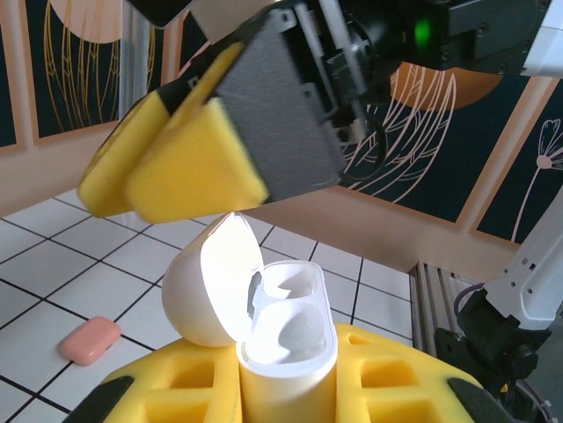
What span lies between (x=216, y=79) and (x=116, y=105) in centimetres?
78.2

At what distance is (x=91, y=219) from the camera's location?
0.629 meters

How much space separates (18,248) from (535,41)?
654 millimetres

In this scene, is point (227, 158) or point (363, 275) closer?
point (227, 158)

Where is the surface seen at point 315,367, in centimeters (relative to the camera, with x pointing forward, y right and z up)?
(6.6, 0.7, -2.9)

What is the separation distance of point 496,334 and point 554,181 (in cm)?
39.8

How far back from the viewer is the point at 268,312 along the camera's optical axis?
0.086 meters

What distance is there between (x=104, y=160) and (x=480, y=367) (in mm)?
497

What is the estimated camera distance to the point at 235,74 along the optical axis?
97 millimetres

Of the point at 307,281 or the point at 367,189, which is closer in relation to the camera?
the point at 307,281

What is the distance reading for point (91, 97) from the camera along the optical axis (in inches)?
27.72

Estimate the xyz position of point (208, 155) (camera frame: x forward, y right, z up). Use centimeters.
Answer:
(9.8, -2.0, 1.6)

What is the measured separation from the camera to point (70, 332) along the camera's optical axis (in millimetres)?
422

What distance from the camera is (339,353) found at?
72 mm

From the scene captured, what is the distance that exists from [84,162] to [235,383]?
803 millimetres

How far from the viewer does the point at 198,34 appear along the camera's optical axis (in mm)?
716

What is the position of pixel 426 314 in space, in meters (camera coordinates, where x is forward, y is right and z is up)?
(0.612, 0.259, -0.178)

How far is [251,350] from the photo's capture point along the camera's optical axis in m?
0.073

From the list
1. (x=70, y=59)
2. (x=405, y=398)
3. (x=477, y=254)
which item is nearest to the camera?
(x=405, y=398)

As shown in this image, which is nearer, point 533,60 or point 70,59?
point 533,60

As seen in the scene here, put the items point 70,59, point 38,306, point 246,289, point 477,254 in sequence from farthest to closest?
point 477,254
point 70,59
point 38,306
point 246,289

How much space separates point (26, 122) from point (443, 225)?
2.650 ft

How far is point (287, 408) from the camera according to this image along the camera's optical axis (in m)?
0.067
